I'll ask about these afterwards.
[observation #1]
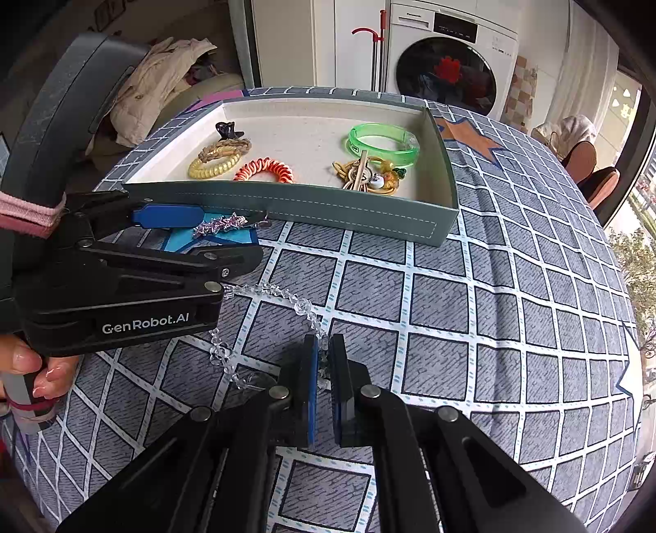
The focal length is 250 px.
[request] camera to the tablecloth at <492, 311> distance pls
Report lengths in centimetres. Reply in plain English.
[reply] Relative to the camera, the tablecloth at <492, 311> sits at a depth of 13.4 cm.
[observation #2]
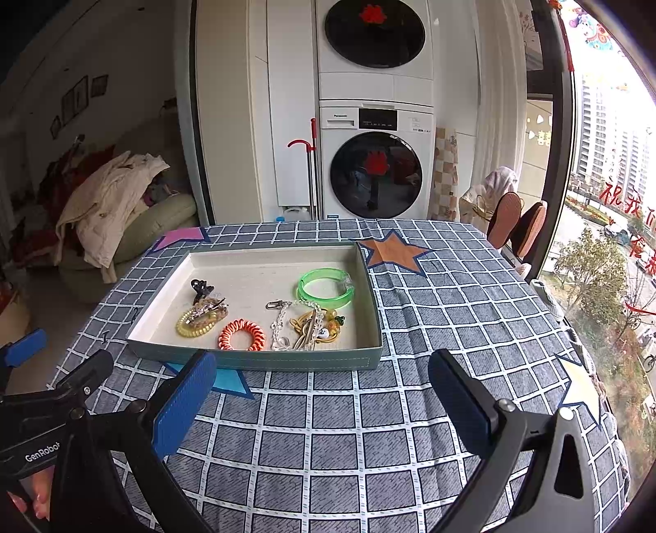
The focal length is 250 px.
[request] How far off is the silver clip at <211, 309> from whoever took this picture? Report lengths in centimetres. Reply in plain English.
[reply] The silver clip at <211, 309> lies at roughly 29.8 cm from the camera.
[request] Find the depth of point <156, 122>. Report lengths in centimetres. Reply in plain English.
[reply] The distance between the lens and point <156, 122> is 116.4 cm.
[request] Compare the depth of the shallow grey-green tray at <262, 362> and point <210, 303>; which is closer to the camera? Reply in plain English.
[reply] In this photo, of the shallow grey-green tray at <262, 362> and point <210, 303>, the one closer to the camera is the shallow grey-green tray at <262, 362>.
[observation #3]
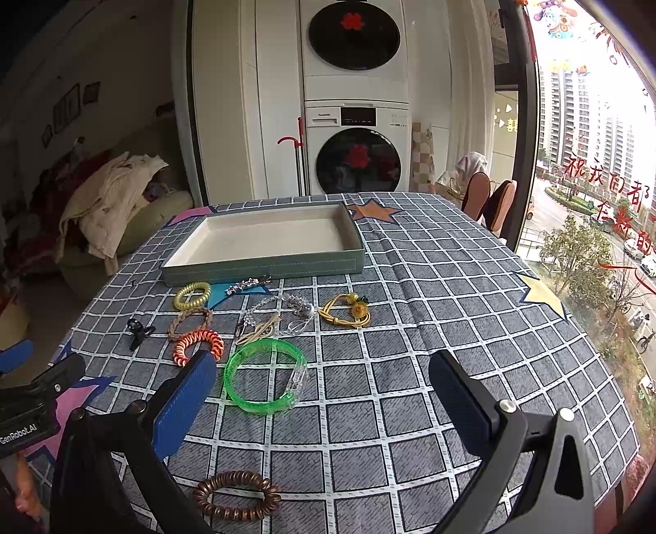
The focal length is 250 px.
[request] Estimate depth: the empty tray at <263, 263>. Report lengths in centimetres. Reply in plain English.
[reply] Seen from the camera, the empty tray at <263, 263> lies at a depth of 31.6 cm.
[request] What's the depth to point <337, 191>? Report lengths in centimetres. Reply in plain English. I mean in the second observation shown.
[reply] The photo places point <337, 191> at a depth of 129.0 cm.
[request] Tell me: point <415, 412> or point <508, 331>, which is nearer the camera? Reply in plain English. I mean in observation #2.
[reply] Measured from the camera, the closer of point <415, 412> and point <508, 331> is point <415, 412>.
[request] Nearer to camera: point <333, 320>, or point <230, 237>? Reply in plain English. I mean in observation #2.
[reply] Looking at point <333, 320> and point <230, 237>, what sits nearer the lens is point <333, 320>.
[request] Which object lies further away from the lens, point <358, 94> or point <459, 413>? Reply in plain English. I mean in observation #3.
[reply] For point <358, 94> versus point <459, 413>, the deeper object is point <358, 94>.
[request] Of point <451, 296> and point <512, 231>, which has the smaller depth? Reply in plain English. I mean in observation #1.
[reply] Checking point <451, 296> against point <512, 231>, the one with less depth is point <451, 296>.
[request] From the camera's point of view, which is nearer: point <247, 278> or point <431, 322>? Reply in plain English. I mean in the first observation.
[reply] Of the two, point <247, 278> and point <431, 322>, the one nearest the camera is point <431, 322>.
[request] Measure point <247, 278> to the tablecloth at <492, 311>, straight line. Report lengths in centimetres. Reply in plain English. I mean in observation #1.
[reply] A string stretched from point <247, 278> to the tablecloth at <492, 311> would measure 15.9 cm.
